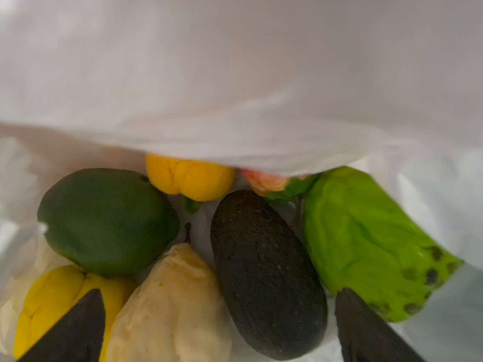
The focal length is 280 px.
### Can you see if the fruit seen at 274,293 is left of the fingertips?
no

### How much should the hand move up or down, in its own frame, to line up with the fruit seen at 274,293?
35 millimeters down

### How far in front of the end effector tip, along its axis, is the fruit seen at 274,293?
approx. 31 millimeters

